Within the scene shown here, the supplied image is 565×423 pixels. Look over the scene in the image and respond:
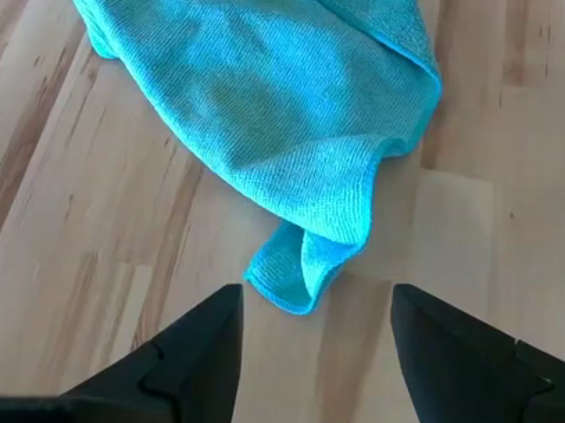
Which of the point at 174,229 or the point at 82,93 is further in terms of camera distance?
the point at 82,93

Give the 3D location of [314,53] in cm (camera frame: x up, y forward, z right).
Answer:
(9.5, 27.3, 1.9)

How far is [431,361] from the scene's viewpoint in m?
0.08

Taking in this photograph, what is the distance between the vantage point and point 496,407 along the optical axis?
0.06m

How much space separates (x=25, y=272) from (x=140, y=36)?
5.84 inches

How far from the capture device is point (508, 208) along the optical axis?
255 millimetres

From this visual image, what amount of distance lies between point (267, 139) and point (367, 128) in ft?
0.19

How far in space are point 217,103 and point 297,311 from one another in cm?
12.6

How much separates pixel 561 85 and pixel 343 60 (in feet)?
0.46

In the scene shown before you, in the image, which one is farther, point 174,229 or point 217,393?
point 174,229

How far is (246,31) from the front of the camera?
0.28 metres

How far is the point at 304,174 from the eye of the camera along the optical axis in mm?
236

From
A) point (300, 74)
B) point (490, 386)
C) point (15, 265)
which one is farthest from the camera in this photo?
point (300, 74)

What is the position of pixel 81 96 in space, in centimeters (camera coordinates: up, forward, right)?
(7.0, 27.5, -12.2)

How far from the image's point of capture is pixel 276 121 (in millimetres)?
261

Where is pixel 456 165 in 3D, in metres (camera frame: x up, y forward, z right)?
(0.027, 0.264, 0.102)

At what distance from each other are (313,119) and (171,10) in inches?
4.33

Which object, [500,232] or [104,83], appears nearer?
[500,232]

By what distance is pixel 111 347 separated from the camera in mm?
225

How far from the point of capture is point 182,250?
9.58 inches

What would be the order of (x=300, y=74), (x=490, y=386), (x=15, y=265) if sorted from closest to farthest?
(x=490, y=386) → (x=15, y=265) → (x=300, y=74)

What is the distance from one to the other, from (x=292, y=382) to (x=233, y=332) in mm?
147

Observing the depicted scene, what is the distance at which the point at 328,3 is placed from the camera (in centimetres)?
29.1
